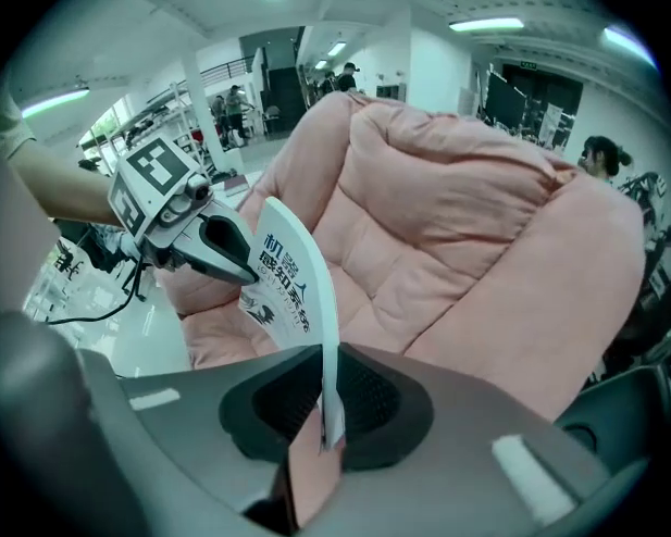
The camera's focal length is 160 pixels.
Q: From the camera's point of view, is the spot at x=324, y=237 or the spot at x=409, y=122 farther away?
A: The spot at x=324, y=237
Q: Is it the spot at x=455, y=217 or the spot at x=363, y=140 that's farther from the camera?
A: The spot at x=363, y=140
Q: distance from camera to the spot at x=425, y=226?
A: Approx. 230 millimeters
